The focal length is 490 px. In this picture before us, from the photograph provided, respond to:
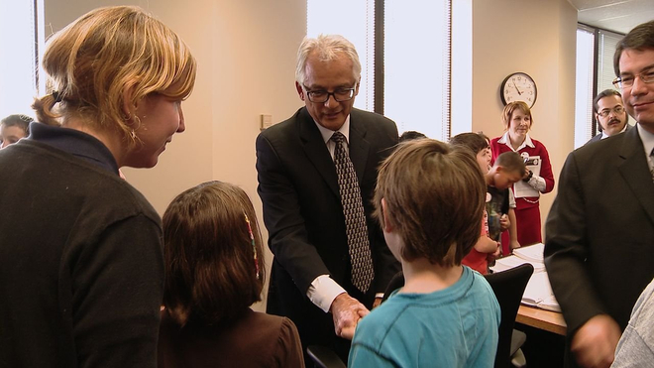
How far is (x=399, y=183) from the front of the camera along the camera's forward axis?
3.41 feet

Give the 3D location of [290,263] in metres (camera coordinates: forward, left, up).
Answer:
(1.65, 0.12, -0.26)

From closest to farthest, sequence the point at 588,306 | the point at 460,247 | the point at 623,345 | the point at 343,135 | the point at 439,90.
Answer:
1. the point at 623,345
2. the point at 460,247
3. the point at 588,306
4. the point at 343,135
5. the point at 439,90

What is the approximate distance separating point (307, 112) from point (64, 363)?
130cm

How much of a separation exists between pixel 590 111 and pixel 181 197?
777 cm

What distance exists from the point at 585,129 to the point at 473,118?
344 centimetres

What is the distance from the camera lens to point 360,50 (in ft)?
15.3

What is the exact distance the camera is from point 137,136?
0.85 metres

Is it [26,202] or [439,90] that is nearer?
[26,202]

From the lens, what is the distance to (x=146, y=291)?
72 cm

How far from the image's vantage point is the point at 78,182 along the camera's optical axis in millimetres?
713

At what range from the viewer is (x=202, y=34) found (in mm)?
3203

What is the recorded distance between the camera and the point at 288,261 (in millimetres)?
1657

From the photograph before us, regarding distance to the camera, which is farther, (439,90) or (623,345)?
(439,90)

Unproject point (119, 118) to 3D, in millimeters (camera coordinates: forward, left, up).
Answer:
(803, 337, 106)

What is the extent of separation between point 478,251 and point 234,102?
1977mm

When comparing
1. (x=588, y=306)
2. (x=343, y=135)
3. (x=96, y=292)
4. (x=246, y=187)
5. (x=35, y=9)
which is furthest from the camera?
(x=246, y=187)

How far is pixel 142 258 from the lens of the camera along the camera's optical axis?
72cm

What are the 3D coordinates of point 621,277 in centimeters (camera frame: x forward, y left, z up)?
(138, -83, -26)

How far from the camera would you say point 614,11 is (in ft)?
21.3

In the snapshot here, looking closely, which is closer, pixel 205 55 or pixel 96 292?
pixel 96 292

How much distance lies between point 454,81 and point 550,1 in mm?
1568

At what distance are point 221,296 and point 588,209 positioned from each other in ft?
3.52
